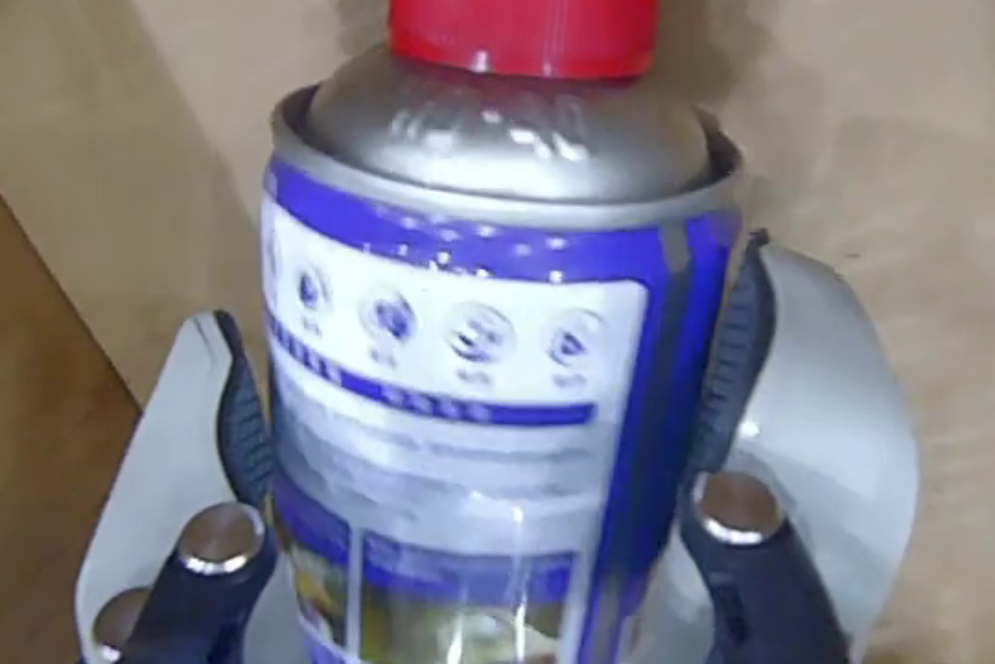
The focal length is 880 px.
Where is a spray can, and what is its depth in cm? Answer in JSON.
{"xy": [494, 225], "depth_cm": 8.2}
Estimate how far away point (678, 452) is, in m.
0.101
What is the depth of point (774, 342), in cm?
9.3
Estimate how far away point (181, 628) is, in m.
0.079
